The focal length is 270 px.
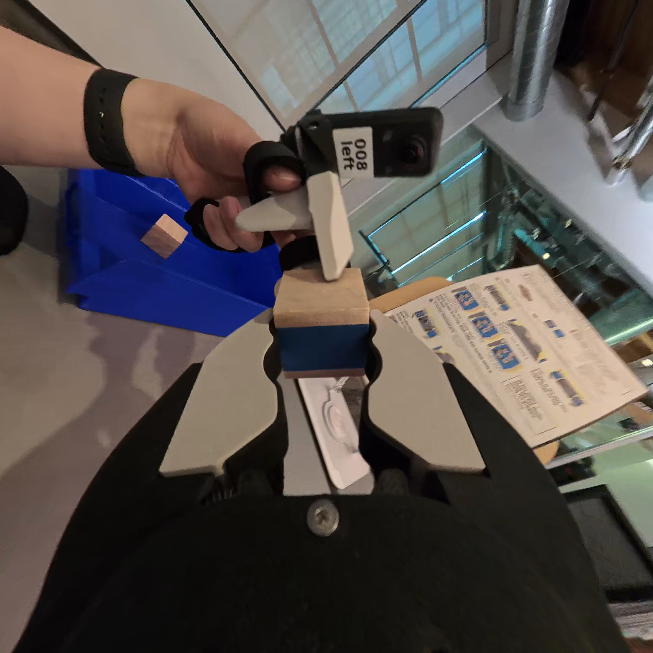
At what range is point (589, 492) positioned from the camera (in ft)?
2.15

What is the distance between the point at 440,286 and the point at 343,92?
10.055ft

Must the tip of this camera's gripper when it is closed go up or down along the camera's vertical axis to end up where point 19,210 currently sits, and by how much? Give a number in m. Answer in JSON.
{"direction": "up", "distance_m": 0.104}

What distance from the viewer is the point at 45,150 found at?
19.5 centimetres

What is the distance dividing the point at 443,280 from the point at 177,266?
0.46 m

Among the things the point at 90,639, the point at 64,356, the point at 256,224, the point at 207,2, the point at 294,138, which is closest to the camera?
the point at 90,639

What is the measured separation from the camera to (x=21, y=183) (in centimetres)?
29.0

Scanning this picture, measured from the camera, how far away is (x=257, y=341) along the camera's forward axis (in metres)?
0.10

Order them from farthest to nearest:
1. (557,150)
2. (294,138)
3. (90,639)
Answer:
(557,150) > (294,138) > (90,639)

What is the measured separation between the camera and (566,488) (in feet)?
10.21

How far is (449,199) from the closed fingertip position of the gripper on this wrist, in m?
5.24

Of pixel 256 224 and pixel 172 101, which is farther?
pixel 172 101

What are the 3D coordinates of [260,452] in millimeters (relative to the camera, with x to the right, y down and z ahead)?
(-17, 32, 69)

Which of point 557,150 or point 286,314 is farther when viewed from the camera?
point 557,150

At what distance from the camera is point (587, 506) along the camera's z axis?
2.148 ft

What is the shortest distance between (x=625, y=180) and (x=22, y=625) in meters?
3.55

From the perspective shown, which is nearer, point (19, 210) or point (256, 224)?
point (256, 224)

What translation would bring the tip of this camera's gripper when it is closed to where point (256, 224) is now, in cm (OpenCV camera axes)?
(-3.5, -4.7, -0.2)

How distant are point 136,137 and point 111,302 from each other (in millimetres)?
159

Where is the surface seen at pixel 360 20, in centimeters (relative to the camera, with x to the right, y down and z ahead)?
(28.0, -250.7, 224.5)

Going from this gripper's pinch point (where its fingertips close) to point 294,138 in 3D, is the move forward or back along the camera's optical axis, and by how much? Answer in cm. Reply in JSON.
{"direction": "forward", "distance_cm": 3.3}

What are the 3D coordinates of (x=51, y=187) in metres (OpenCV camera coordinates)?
(-0.318, -0.160, 0.316)

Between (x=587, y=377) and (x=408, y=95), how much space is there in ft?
11.63

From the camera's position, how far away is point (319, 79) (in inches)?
97.78

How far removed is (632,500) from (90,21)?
6095 mm

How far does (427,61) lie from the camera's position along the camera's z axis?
2.68m

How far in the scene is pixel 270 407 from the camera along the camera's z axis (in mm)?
77
